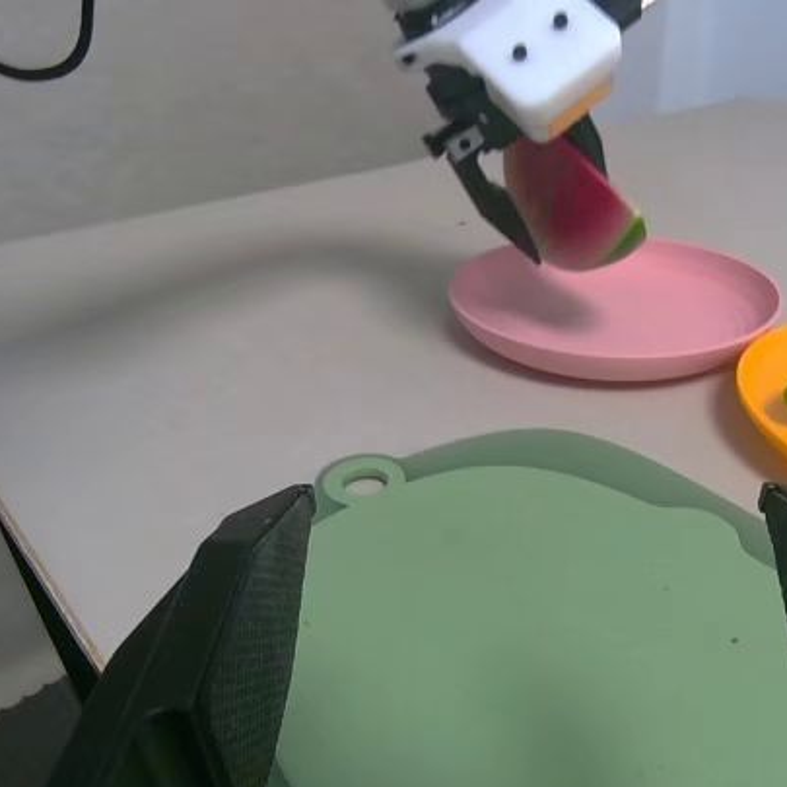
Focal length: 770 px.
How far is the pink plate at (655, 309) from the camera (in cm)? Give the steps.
True size ≈ 17.6 cm
Endpoints: (460, 320), (781, 303)
Apparent size = √((781 - 460)² + (320 - 303)²) = 321 px
Depth = focal length × true size / apparent size = 770 × 17.6 / 321 = 42.2 cm
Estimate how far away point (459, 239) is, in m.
0.595
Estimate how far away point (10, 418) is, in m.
0.386
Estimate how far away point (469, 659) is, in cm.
25.0
